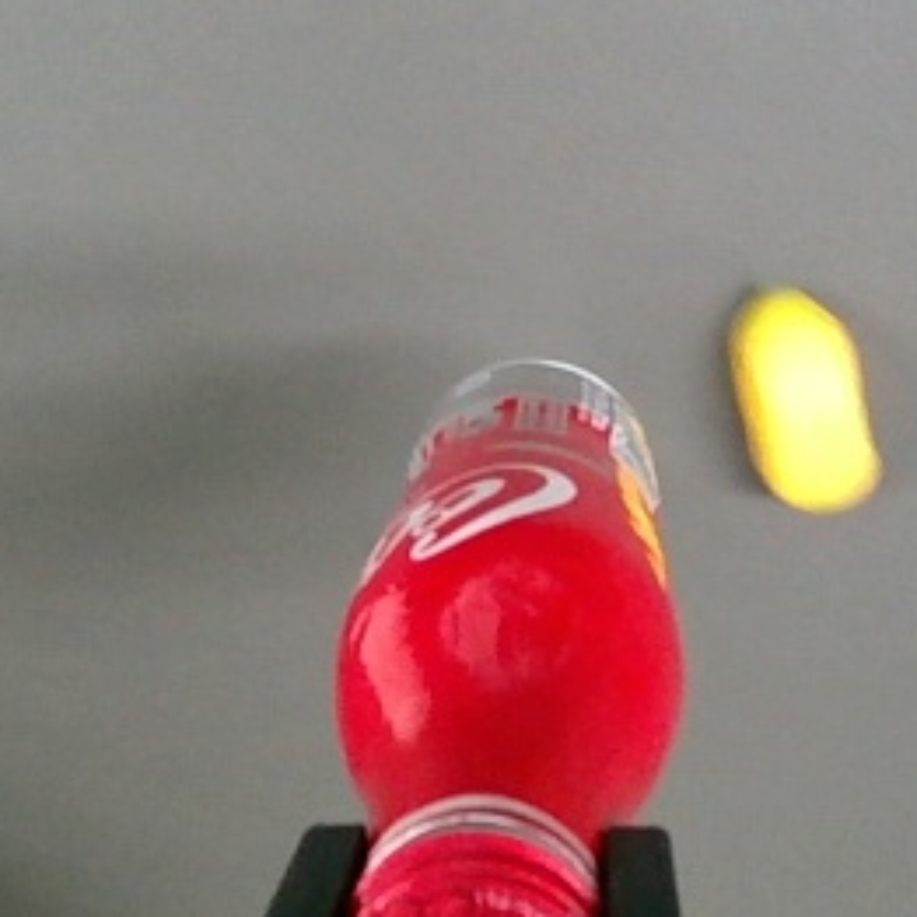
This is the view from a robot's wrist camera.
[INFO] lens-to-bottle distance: 6.7 inches
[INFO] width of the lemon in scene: 2.0 inches
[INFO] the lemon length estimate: 3.4 inches
